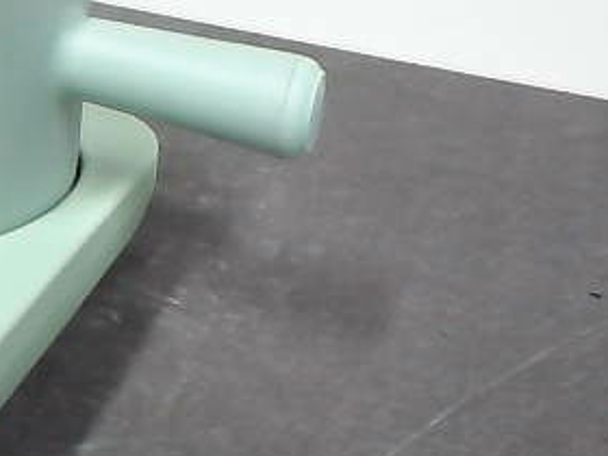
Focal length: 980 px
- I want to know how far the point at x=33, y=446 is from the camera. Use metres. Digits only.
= 0.31
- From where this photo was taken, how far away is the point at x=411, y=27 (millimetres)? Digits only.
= 717
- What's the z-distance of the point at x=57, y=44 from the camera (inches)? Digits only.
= 12
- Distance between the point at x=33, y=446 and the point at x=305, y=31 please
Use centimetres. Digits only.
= 48
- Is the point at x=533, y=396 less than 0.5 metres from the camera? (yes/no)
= yes
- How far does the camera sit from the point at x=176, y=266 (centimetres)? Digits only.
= 42
